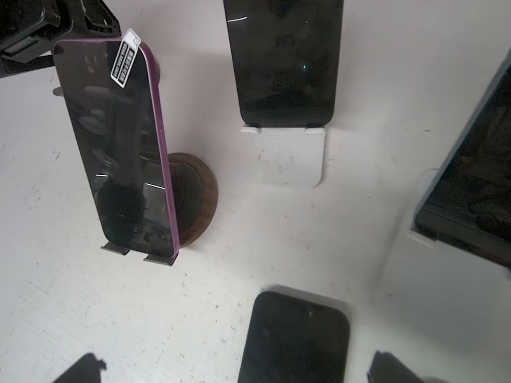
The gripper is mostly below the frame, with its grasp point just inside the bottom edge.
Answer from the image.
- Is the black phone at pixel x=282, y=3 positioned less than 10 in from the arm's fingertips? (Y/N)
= Y
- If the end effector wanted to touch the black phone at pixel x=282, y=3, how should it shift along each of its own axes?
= 1.0 in to the right, 4.6 in up, 5.3 in forward
